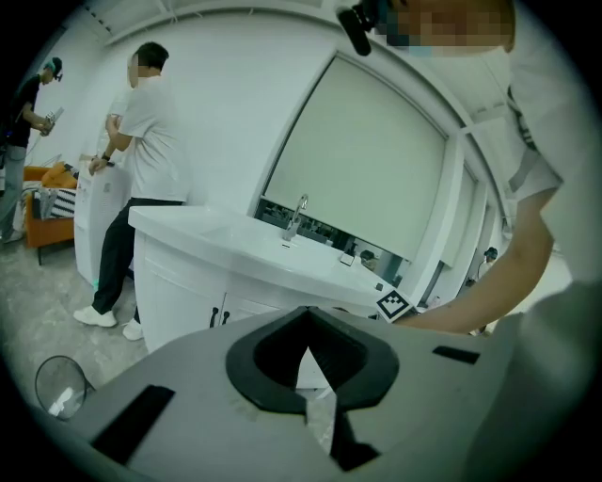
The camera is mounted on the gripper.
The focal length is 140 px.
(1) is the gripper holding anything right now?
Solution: no, nothing that i can clearly see
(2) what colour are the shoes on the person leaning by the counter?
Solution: the shoes are white.
(3) What's the straight distance from the sink cabinet at (179, 282) over to the spot at (412, 151)?
Solution: approx. 1771 mm
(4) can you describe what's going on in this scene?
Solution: it's a fisheye view of a bright room with white walls, a white sink cabinet with a faucet, and a large window with its blind pulled down. a few people are around, including one close to the camera on the right and two standing on the left near an orange chair. the gripper is at the bottom of the view.
